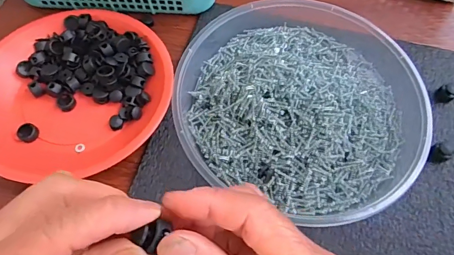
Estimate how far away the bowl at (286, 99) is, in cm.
36.0
